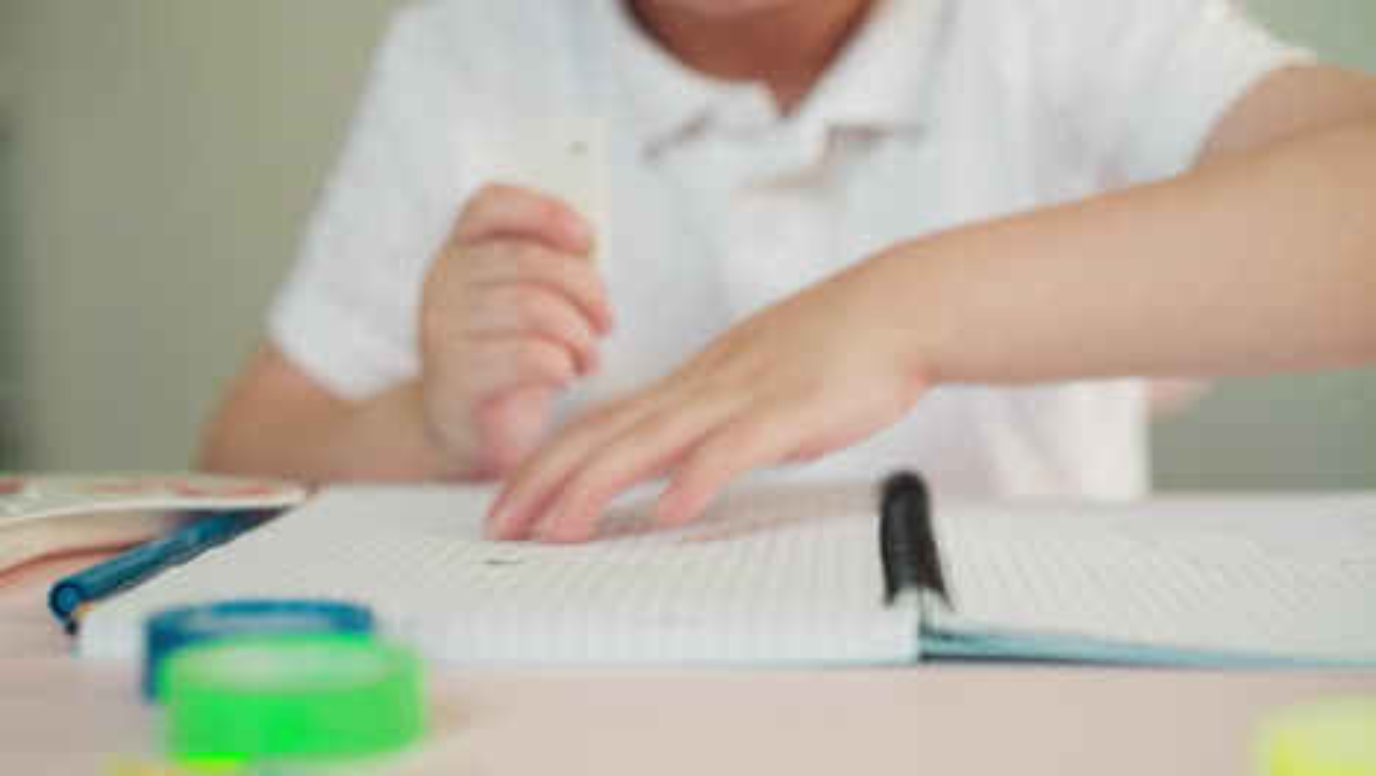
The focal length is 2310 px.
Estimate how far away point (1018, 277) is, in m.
0.580
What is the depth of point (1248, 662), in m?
0.407
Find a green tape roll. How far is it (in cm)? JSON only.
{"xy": [292, 698], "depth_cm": 34.2}
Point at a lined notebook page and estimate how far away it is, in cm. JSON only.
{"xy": [563, 589], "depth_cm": 45.3}
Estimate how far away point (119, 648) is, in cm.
42.7
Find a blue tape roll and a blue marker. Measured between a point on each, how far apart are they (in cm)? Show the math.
Blue tape roll: pixel (245, 624), depth: about 39.2 cm
Blue marker: pixel (145, 562), depth: about 48.8 cm
Offset across the image: about 4.0 cm
Depth offset = 48.8 - 39.2 = 9.6 cm
Total distance = sqrt(offset across the image^2 + depth offset^2) = sqrt(4.0^2 + 9.6^2) = 10.4 cm
